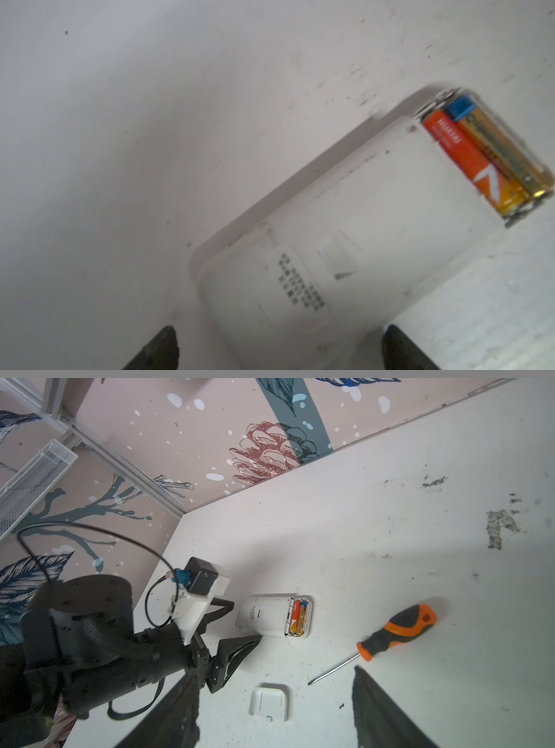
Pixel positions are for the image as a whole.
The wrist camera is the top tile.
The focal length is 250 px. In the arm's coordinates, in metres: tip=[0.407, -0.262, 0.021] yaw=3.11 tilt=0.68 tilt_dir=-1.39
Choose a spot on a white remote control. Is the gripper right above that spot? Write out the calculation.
White remote control: pixel (326, 266)
Going straight down, the gripper lands at: (275, 339)
Gap right in the picture: about 0.020 m
Gap up in the picture: about 0.026 m
Picture right, in the arm's axes = (cos(yaw), sin(yaw)) = (cos(3.11), sin(3.11)) = (-1.000, 0.032)
Picture up, in the arm's axes = (-sin(yaw), cos(yaw)) = (-0.032, -1.000)
Move = gap right * picture right + gap up * picture up = 0.020 * (-1.000, 0.032) + 0.026 * (-0.032, -1.000) = (-0.021, -0.025) m
Goal = tip + move = (0.407, -0.262) + (-0.021, -0.025) = (0.386, -0.287) m
Distance to move = sqrt((-0.021)^2 + (-0.025)^2) = 0.033 m
Lined up (within 0.02 m)? 0.033 >= 0.02, so no
